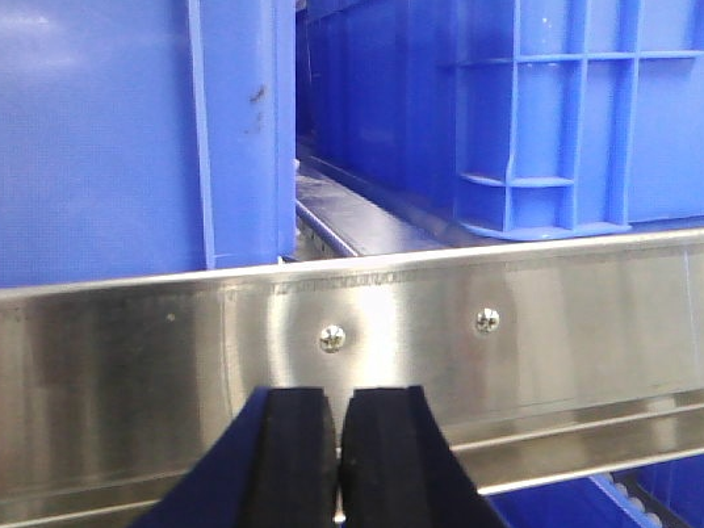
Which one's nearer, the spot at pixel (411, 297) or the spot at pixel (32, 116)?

spot at pixel (32, 116)

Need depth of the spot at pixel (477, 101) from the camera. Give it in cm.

31.0

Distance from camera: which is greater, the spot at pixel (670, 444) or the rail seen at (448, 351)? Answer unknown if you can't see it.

spot at pixel (670, 444)

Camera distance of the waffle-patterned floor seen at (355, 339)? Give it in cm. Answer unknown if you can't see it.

unknown

